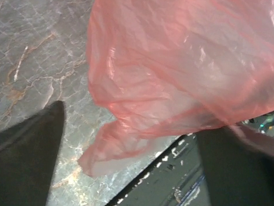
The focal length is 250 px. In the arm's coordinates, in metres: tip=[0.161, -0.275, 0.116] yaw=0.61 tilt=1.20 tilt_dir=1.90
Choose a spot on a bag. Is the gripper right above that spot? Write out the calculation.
Bag: pixel (206, 39)
Spot straight below the gripper: (127, 106)
Gap right in the picture ≈ -0.003 m
Gap up in the picture ≈ 0.022 m
Picture right, in the arm's axes = (cos(yaw), sin(yaw)) = (cos(0.61), sin(0.61)) = (0.820, 0.573)
Picture up, in the arm's axes = (-sin(yaw), cos(yaw)) = (-0.573, 0.820)
Move = gap right · picture right + gap up · picture up = -0.003 · (0.820, 0.573) + 0.022 · (-0.573, 0.820) = (-0.015, 0.016) m
New position = tip + move = (0.161, -0.275) + (-0.015, 0.016) = (0.146, -0.259) m
Length of the move = √((-0.015)² + 0.016²) = 0.022 m
Lined up (within 0.02 m)? 0.022 ≥ 0.02, so no
